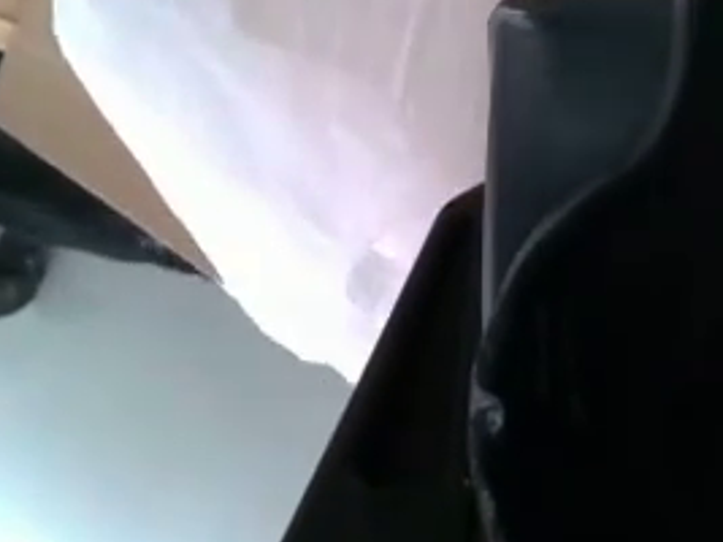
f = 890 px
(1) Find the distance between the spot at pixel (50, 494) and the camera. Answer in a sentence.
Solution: The camera sees the spot at pixel (50, 494) at a depth of 5.6 feet.
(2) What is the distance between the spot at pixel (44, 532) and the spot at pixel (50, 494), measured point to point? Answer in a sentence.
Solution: The spot at pixel (44, 532) and the spot at pixel (50, 494) sit about 0.2 feet from each other.
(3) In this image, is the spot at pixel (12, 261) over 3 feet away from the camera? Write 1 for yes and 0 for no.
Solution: 1
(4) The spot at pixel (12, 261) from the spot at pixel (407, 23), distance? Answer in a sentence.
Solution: From the spot at pixel (12, 261) to the spot at pixel (407, 23) it is 5.1 feet.
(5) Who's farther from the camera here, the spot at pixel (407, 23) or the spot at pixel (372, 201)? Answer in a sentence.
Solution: Comparing the spot at pixel (407, 23) with the spot at pixel (372, 201), the object at greater depth is the spot at pixel (407, 23).
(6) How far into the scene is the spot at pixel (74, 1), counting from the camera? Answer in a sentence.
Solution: Looking through the camera, the spot at pixel (74, 1) is about 0.9 feet away.
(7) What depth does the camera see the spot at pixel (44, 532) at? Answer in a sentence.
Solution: The spot at pixel (44, 532) is at a depth of 5.5 feet.
